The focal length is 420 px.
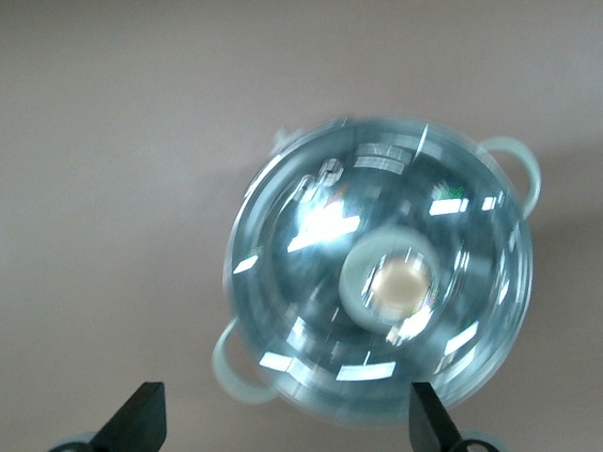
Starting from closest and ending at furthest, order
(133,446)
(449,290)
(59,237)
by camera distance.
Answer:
1. (133,446)
2. (449,290)
3. (59,237)

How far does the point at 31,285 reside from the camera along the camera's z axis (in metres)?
0.448

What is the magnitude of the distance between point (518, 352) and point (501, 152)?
0.232m

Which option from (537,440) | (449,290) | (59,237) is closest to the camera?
(449,290)

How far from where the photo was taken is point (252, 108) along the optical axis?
0.447 meters

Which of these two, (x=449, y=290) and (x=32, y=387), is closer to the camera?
(x=449, y=290)

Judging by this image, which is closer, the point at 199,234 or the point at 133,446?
the point at 133,446

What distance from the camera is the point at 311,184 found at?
35.5cm

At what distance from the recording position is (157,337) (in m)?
0.456

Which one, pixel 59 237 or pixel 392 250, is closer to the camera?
pixel 392 250

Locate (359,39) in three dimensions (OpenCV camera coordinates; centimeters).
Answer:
(6.3, -20.1, 44.6)

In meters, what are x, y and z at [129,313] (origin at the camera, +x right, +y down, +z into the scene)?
(-0.186, 0.096, 0.454)

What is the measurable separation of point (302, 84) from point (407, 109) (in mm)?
118

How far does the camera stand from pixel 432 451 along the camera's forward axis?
117 mm

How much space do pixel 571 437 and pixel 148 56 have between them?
25.58 inches

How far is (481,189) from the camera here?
0.349 metres

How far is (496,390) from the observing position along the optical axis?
471mm

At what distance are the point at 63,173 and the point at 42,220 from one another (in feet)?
0.181

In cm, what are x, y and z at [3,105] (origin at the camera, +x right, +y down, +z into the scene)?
(-30.8, -12.5, 43.9)

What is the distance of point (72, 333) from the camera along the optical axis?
1.484ft

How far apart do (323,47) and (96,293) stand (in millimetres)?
360

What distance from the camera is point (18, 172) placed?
17.41 inches

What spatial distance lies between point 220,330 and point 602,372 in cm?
45.1
